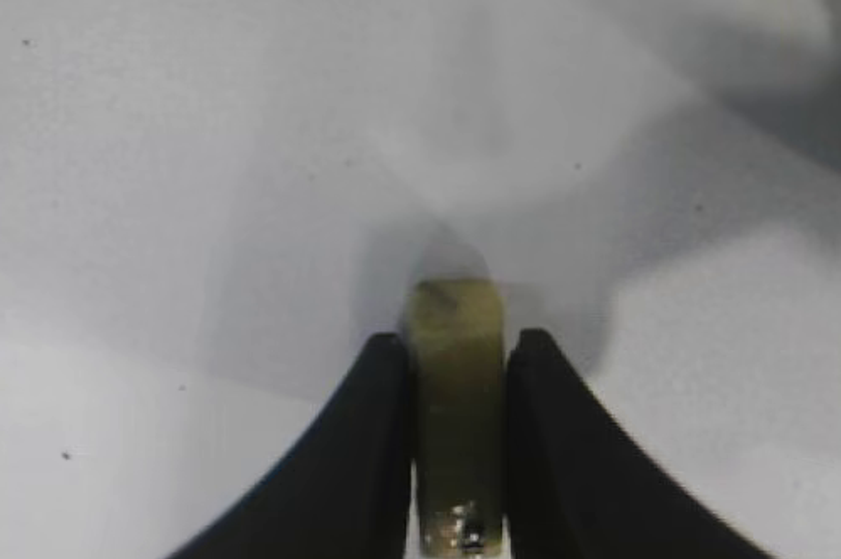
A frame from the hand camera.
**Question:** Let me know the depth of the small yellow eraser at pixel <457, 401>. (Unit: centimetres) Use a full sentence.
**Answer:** The small yellow eraser at pixel <457, 401> has a depth from the camera of 10.7 cm.

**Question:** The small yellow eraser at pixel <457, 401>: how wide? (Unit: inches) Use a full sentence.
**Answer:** A grasp on the small yellow eraser at pixel <457, 401> requires a jaw opening of about 0.4 in.

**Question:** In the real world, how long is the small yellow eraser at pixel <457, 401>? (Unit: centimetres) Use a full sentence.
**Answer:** The maximum extent of the small yellow eraser at pixel <457, 401> is roughly 3.7 cm.

